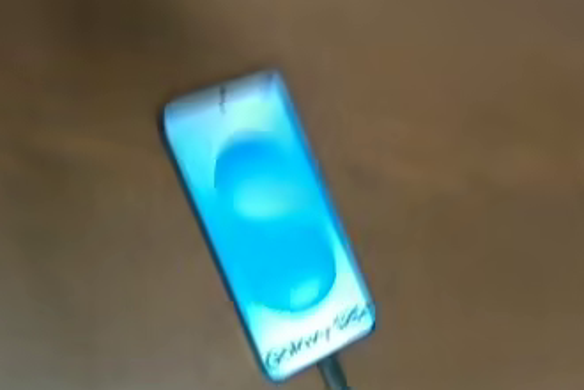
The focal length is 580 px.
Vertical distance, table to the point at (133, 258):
0cm.
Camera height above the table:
31cm.
